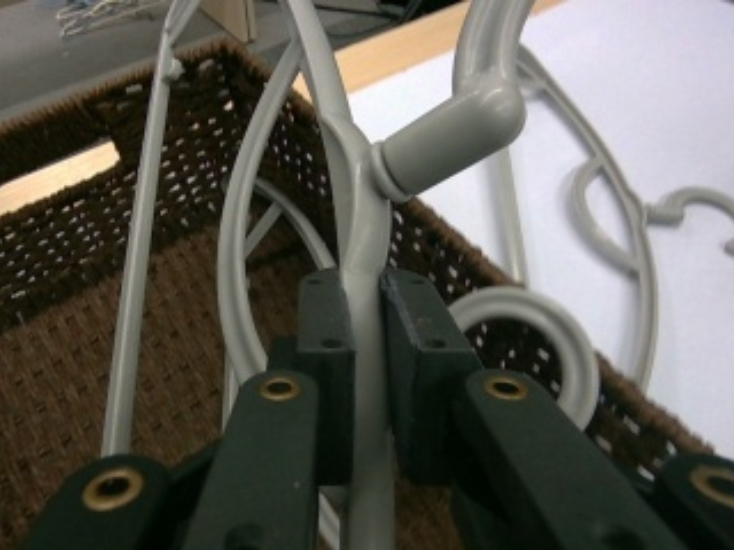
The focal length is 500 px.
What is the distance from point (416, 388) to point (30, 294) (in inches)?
12.86

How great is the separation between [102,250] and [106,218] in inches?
1.04

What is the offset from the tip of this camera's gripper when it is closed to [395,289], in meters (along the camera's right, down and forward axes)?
(0.006, -0.003, -0.009)

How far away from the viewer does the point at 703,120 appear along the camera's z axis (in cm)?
47.8

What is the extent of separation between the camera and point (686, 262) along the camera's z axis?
14.69 inches

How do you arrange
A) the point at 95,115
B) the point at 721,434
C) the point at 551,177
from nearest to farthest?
the point at 95,115
the point at 721,434
the point at 551,177

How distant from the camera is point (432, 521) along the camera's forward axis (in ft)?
0.833

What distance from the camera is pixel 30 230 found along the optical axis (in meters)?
0.279

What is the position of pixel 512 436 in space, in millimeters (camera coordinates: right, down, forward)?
(18, 20, 62)

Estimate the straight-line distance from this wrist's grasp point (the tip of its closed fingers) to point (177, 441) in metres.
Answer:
0.202

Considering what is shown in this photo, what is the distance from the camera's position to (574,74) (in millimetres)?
516

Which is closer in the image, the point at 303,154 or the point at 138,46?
the point at 303,154

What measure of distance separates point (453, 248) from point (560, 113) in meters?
0.323

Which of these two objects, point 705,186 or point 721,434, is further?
point 705,186

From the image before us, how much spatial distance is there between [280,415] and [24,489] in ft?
0.858

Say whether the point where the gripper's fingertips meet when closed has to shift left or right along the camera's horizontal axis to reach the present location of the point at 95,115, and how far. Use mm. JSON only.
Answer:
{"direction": "left", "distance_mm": 153}

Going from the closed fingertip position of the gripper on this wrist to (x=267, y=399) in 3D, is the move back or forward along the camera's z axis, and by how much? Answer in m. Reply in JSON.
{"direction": "back", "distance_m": 0.045}

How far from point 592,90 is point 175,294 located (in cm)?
43.1

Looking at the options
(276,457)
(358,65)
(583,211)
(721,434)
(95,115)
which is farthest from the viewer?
(358,65)

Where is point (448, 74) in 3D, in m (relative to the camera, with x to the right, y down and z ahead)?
(0.079, -0.199, 0.501)

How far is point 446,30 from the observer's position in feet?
1.950

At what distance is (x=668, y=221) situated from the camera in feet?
1.284

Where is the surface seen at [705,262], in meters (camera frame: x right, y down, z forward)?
(0.238, -0.009, 0.374)

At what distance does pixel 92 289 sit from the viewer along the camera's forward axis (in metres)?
0.316

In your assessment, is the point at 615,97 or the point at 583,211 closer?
the point at 583,211

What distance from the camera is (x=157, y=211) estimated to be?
340mm

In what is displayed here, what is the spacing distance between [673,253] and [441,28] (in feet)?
1.244
